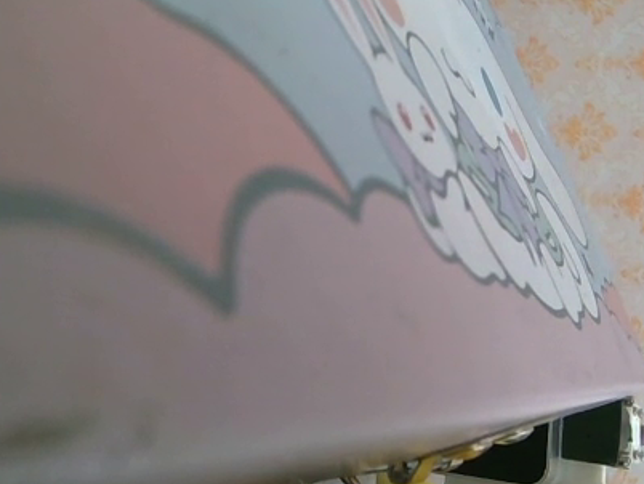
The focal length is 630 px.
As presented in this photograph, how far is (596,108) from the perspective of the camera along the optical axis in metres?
0.643

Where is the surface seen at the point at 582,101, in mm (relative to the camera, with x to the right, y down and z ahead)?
(267, -143, 649)

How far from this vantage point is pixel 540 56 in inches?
26.37

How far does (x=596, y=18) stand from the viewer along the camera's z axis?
65.6 cm

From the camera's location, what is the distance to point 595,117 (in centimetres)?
64.3

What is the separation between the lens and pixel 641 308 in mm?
600

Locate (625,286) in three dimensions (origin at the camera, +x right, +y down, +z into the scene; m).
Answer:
(0.296, 0.043, 0.608)

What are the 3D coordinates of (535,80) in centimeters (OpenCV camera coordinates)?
(22.5, -16.8, 66.8)

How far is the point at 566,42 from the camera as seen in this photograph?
0.663 m

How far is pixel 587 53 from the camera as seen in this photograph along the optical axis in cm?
65.5

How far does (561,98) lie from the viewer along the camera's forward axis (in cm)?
65.6

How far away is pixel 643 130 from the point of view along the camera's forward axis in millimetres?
626

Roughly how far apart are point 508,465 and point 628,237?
49.7cm
